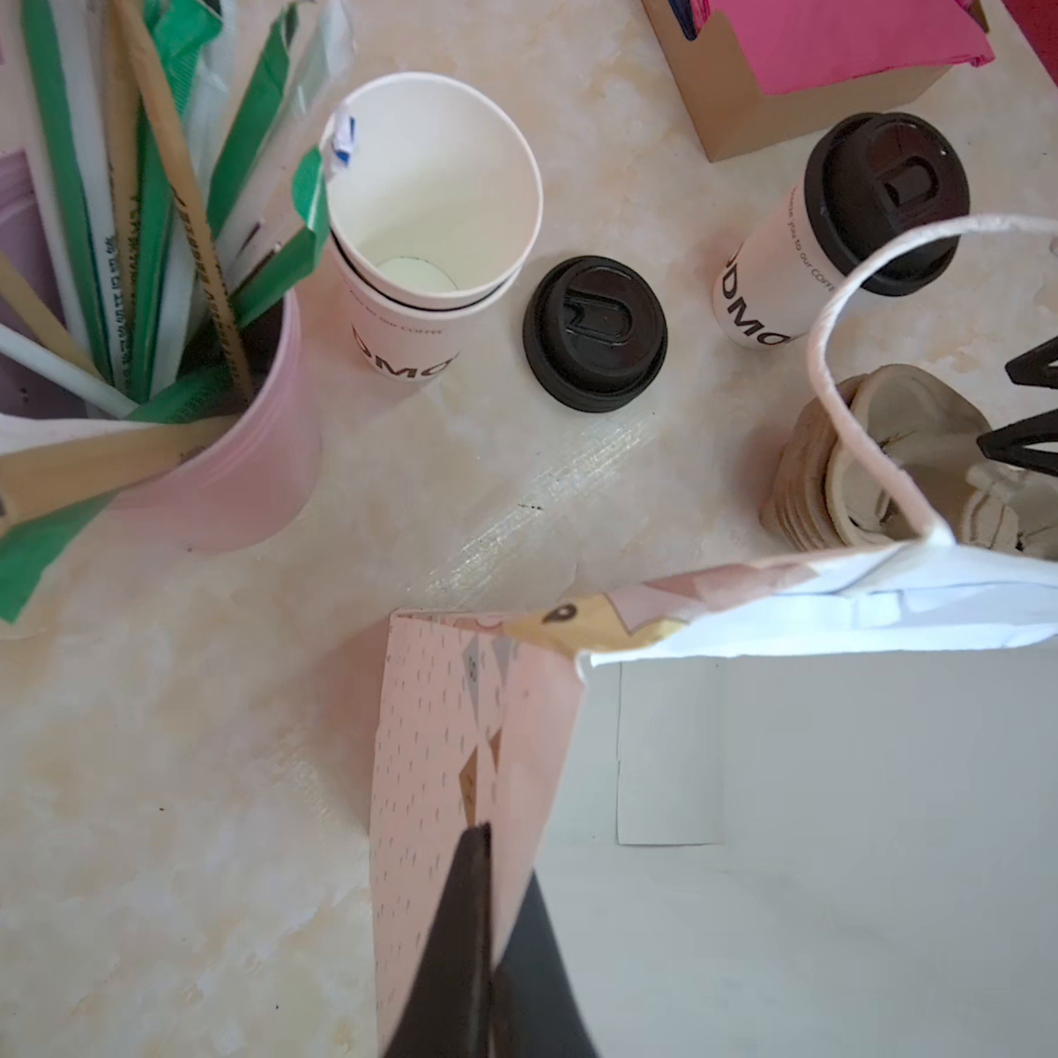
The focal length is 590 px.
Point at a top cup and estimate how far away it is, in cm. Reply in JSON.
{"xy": [435, 196], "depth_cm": 27.6}
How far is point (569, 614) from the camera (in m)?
0.082
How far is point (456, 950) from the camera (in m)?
0.067
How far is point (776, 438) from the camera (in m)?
0.400
